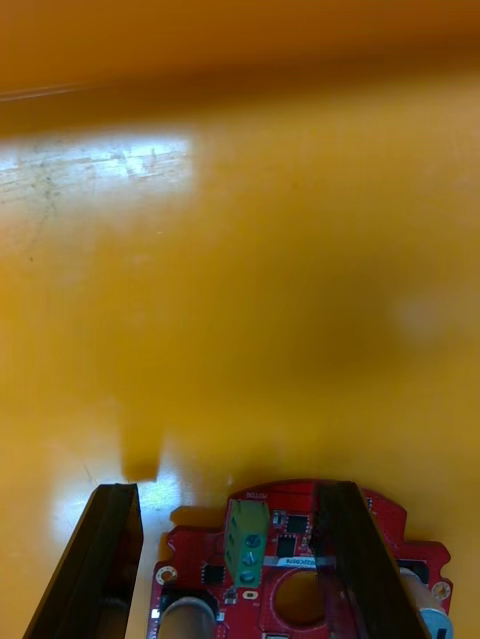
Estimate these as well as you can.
**Question:** What distance is the circuit board seen at (289, 539) from the camera at? Reply in plain English.
**Answer:** I'd say 11.5 centimetres.

**Question:** What depth would a depth sensor at the camera report for the spot at pixel (348, 252)? Reply in plain English.
**Answer:** Maybe 10.0 centimetres.

**Question:** From where this photo was taken, how far away is the spot at pixel (362, 331)? Reply in plain English.
**Answer:** I'd estimate 10.6 centimetres.

**Question:** Report the depth value at the spot at pixel (71, 257). Reply in plain English.
**Answer:** Depth: 9.8 centimetres.

**Question:** How far away does the spot at pixel (299, 193) sit from the point where this was shot? Reply in plain English.
**Answer:** Around 9.6 centimetres.

